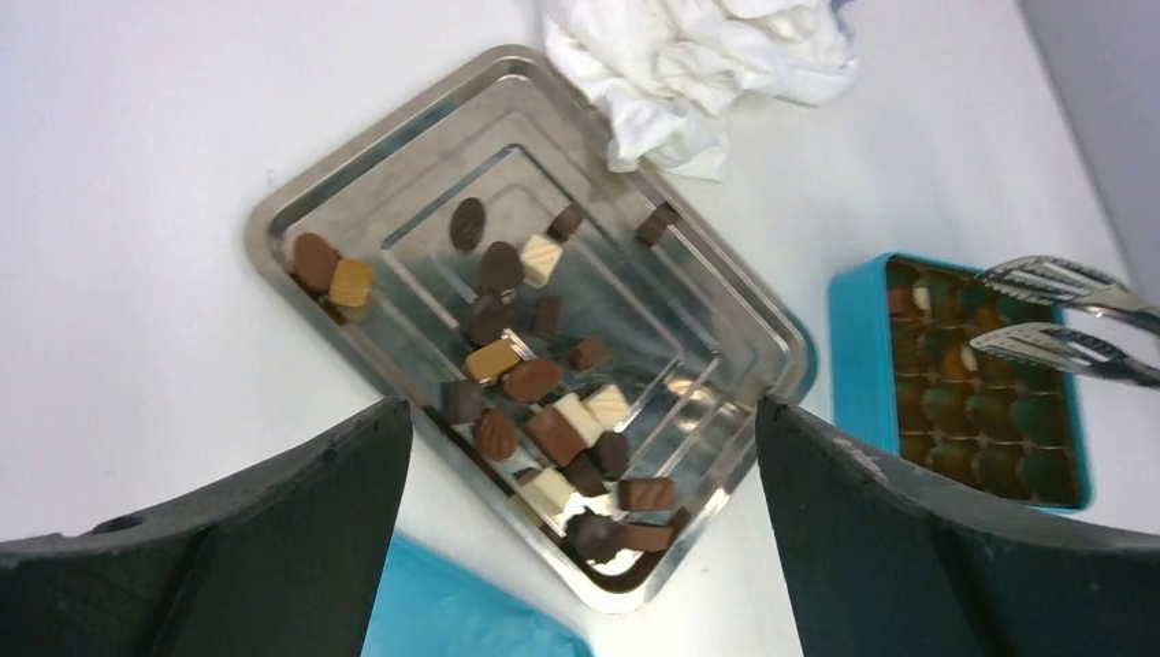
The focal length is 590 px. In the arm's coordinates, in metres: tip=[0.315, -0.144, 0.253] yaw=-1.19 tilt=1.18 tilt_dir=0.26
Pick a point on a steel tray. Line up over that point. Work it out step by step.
Steel tray: pixel (274, 226)
Spot straight below the gripper: (481, 463)
Offset right in the image ≈ -0.134 m
Offset up in the image ≈ 0.142 m
Image right, in the arm's axes = (cos(yaw), sin(yaw)) = (cos(-1.19), sin(-1.19)) = (0.372, -0.928)
Image up, in the arm's axes = (-sin(yaw), cos(yaw)) = (0.928, 0.372)
Move = offset right · image right + offset up · image up = -0.134 · (0.372, -0.928) + 0.142 · (0.928, 0.372) = (0.082, 0.177) m
Goal = tip + move = (0.315, -0.144) + (0.082, 0.177) = (0.397, 0.033) m
Distance to move = √(0.082² + 0.177²) = 0.195 m
Lined up before the move (within 0.02 m)? 0.195 ≥ 0.02, so no
